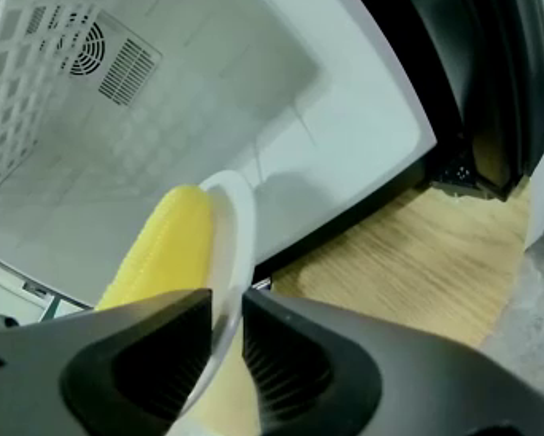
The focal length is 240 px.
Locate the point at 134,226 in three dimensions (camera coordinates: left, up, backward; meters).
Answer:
(0.218, -0.019, -0.347)

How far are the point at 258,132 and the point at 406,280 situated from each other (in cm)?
22.0

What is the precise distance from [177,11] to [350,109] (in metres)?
0.22

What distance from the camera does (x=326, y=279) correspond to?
0.677ft

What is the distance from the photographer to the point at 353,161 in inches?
6.44

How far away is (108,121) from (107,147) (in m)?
0.05

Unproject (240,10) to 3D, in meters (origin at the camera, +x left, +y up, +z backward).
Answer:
(0.027, 0.230, -0.207)

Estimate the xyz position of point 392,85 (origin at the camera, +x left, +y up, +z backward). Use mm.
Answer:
(-63, 64, -107)

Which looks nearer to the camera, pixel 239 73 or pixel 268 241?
pixel 268 241

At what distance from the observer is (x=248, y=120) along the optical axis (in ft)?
1.02

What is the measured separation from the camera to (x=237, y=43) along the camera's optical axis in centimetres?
23.6

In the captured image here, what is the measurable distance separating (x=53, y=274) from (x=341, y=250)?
320 millimetres

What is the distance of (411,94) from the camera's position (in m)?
0.11

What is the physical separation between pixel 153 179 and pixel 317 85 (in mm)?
288

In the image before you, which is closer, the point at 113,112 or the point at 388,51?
the point at 388,51

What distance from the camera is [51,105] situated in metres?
0.21

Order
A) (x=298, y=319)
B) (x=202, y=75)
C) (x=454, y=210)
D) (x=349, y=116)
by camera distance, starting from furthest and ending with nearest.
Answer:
(x=202, y=75) > (x=349, y=116) > (x=454, y=210) > (x=298, y=319)

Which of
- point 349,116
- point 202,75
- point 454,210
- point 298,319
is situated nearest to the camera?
point 298,319

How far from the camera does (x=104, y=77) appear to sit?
0.759 feet

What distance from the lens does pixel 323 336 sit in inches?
2.95

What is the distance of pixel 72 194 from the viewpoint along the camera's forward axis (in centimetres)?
27.8

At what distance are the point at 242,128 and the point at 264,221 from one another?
176 mm

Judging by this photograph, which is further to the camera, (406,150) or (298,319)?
(406,150)
